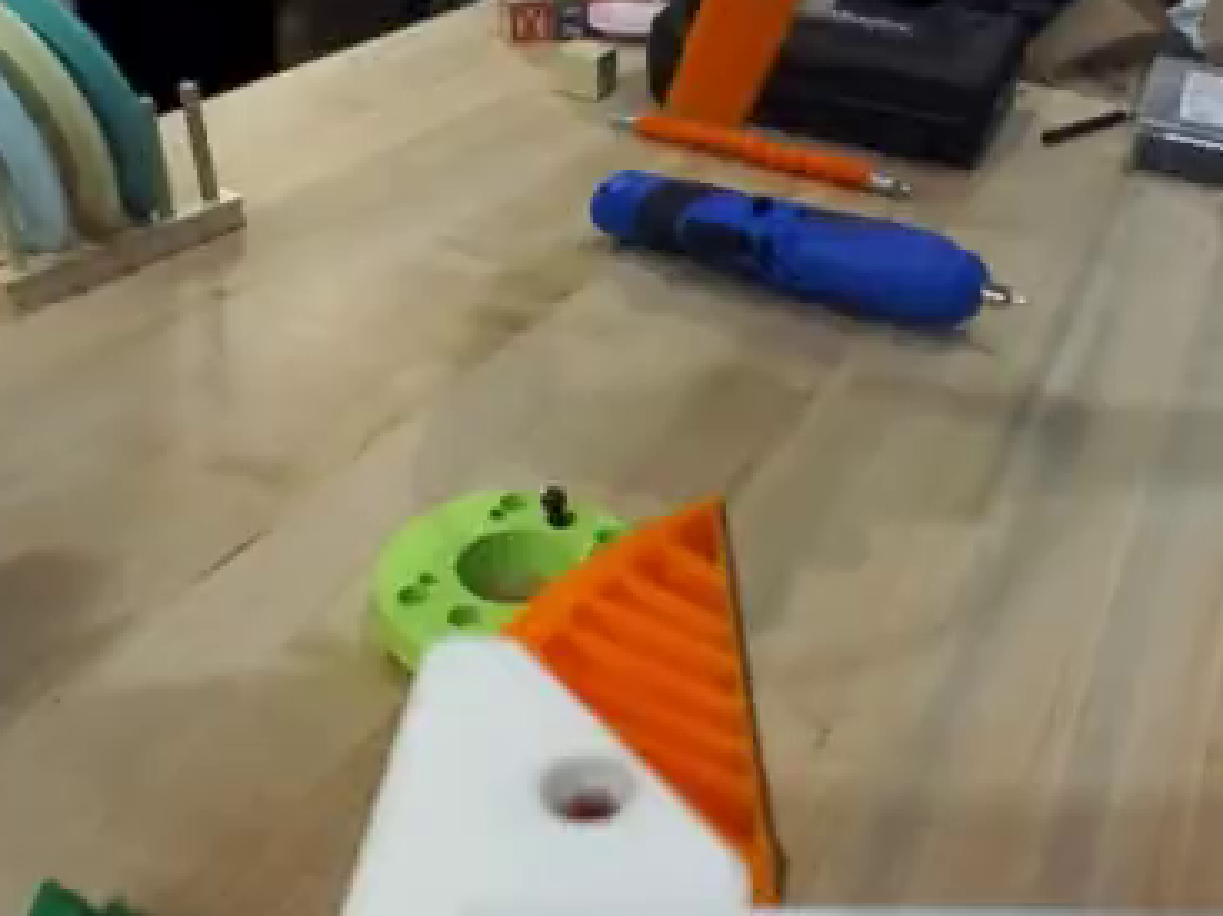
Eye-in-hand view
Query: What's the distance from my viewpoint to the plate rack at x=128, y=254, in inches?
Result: Around 22.5 inches.
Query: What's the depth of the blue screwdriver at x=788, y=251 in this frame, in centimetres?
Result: Maybe 59.3 centimetres.
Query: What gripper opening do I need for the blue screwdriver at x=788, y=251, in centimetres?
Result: Around 4.5 centimetres across.
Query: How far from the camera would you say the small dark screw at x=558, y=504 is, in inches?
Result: It's about 16.4 inches away.
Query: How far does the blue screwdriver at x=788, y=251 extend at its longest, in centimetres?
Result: Roughly 21.1 centimetres.
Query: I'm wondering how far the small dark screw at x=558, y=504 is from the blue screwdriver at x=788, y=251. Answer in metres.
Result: Just about 0.230 metres.
